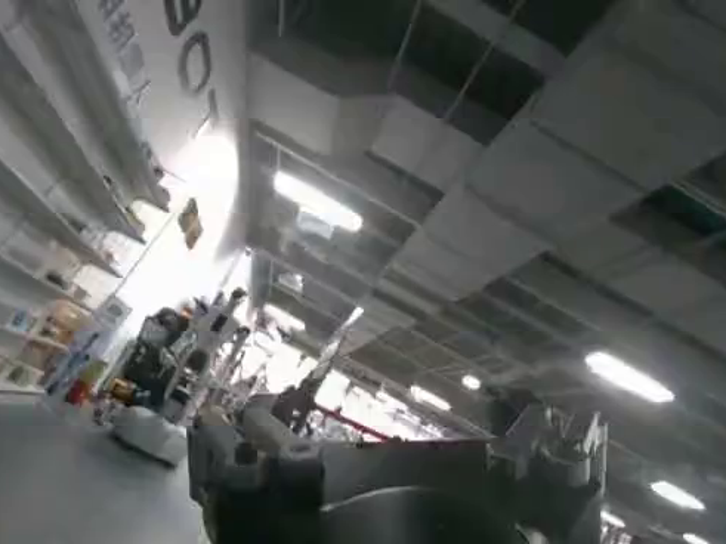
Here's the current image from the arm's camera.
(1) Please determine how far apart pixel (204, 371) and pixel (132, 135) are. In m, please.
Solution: 2.205 m
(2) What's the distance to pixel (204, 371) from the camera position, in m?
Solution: 4.282 m
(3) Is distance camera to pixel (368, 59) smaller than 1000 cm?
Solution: Yes
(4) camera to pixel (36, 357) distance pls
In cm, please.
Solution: 359.2 cm
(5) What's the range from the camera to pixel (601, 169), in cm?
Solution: 325.4 cm
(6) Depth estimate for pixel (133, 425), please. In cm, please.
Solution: 382.7 cm
